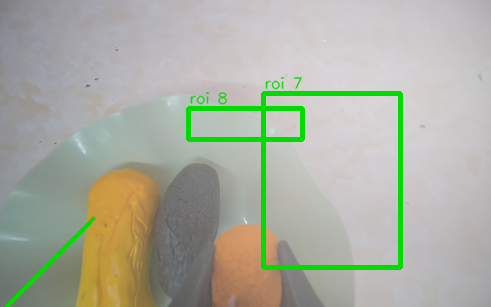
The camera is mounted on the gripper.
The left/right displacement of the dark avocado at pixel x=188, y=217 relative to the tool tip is 37mm left.
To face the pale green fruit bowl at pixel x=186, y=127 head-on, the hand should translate 42mm left and 45mm up.
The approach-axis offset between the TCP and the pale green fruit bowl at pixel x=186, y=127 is 65mm.
